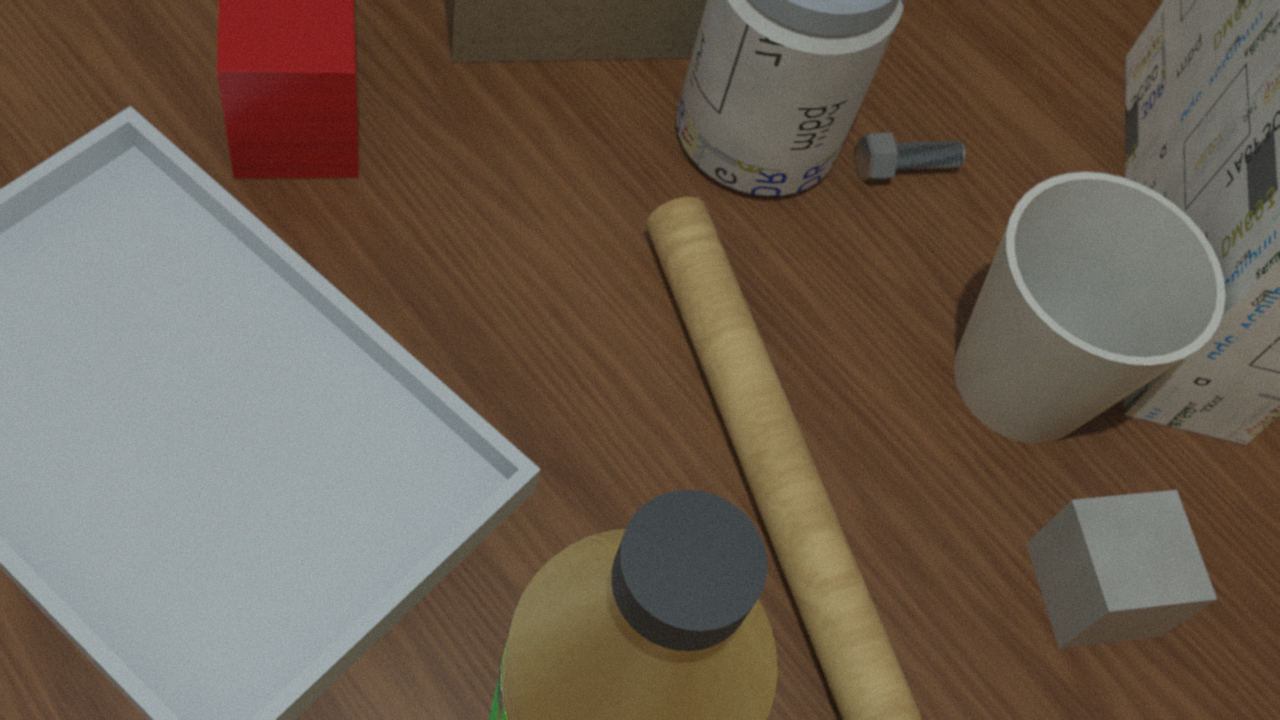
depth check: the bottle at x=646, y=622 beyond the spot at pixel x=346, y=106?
No.
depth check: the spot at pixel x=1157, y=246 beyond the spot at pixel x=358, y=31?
No.
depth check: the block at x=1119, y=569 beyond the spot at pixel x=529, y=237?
No.
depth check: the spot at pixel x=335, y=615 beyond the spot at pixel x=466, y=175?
No.
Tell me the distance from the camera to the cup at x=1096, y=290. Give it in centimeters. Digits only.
55.1
